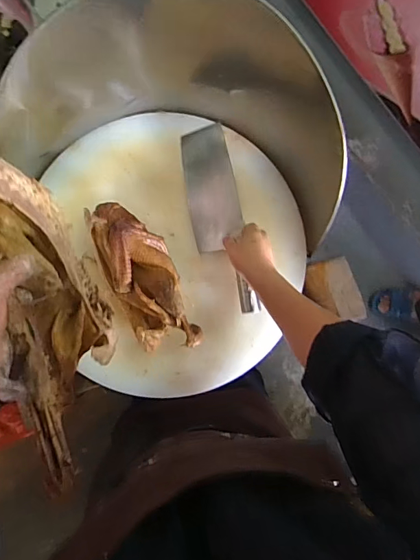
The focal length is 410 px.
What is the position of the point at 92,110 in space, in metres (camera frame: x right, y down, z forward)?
(-0.184, -0.267, 0.639)

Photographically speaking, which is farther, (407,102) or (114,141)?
(407,102)

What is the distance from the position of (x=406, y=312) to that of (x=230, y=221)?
1100mm

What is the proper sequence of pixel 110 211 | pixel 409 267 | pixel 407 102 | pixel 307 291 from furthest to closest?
1. pixel 409 267
2. pixel 407 102
3. pixel 307 291
4. pixel 110 211

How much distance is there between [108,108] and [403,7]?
0.996 metres

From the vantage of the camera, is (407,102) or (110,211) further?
(407,102)

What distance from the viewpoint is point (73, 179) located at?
2.244ft

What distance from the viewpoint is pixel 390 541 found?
23.1 centimetres

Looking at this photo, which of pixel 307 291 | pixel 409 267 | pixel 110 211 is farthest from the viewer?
pixel 409 267

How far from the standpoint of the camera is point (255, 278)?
0.561m

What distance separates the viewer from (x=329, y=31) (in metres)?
1.473

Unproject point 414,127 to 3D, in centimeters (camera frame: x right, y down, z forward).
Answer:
(71.2, -53.0, 141.2)

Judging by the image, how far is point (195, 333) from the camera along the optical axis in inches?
24.93

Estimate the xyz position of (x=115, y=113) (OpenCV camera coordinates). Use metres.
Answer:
(-0.157, -0.278, 0.678)

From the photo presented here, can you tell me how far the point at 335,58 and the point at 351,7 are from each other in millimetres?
221

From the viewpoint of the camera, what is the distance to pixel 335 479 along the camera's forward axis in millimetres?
274

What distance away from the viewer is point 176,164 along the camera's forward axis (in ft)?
2.297

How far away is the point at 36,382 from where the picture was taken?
0.376 meters

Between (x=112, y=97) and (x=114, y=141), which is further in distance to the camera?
(x=114, y=141)

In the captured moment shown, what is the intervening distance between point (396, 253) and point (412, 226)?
0.135 meters

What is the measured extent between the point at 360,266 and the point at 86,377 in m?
1.158

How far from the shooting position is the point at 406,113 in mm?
1407

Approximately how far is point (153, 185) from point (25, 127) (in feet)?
0.724
